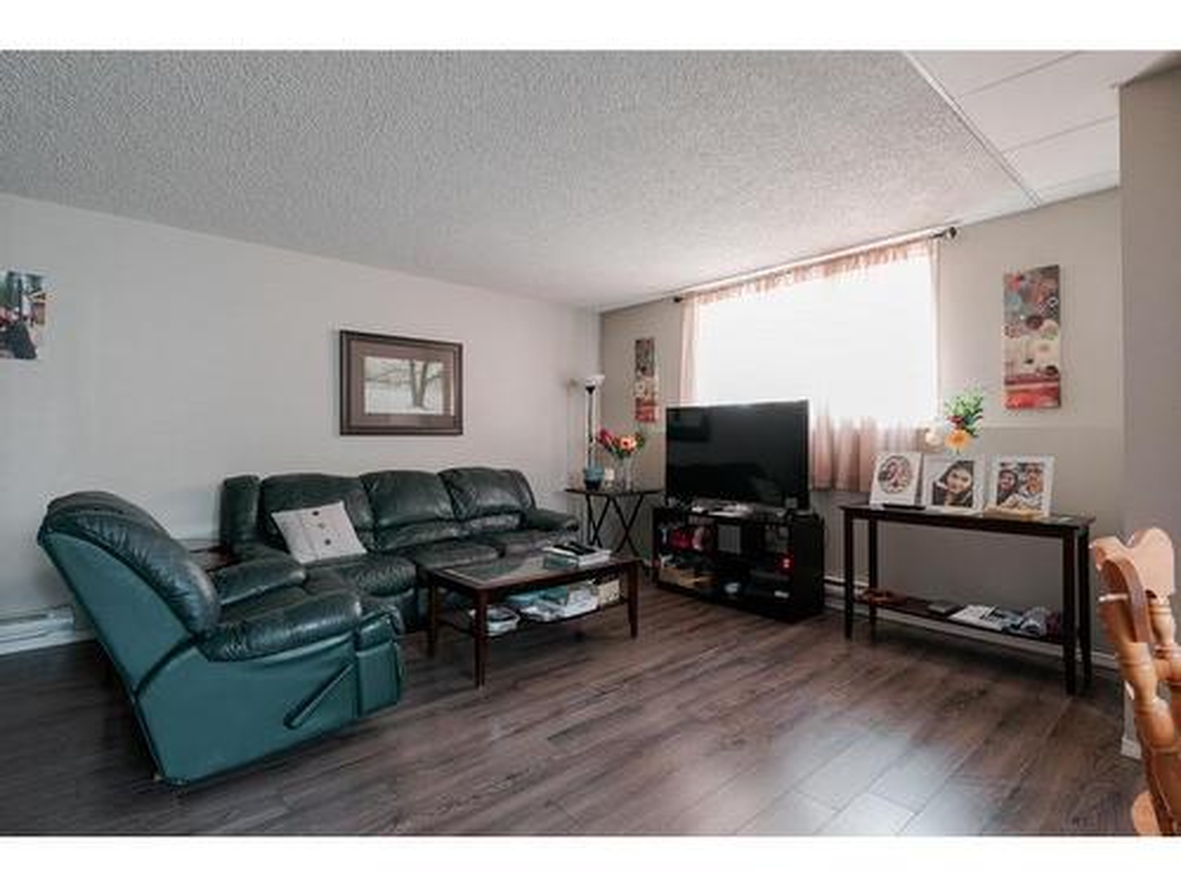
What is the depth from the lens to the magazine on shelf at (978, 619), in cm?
294.8
